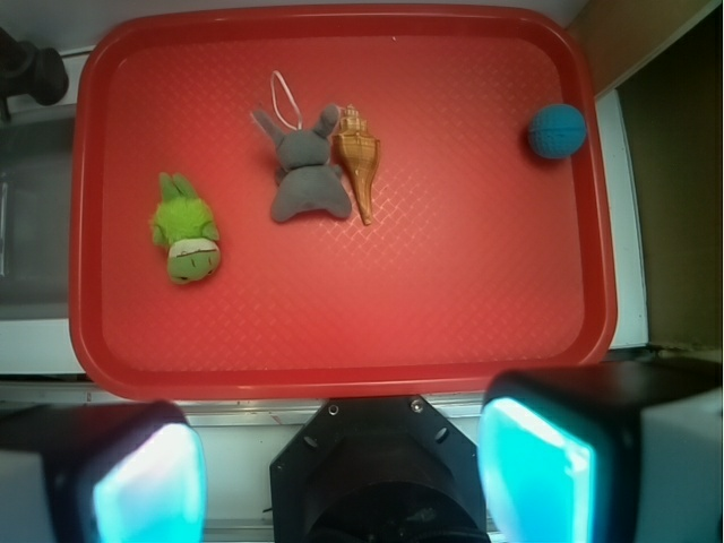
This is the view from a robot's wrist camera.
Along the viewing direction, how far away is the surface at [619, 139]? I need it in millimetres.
309mm.
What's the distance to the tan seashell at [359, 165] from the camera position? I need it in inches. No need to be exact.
11in.
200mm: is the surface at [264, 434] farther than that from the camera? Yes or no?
Yes.
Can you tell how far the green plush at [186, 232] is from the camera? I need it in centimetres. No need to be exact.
25cm.
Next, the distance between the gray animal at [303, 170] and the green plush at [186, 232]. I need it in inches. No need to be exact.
4in.
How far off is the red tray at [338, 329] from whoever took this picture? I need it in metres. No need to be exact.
0.28m.
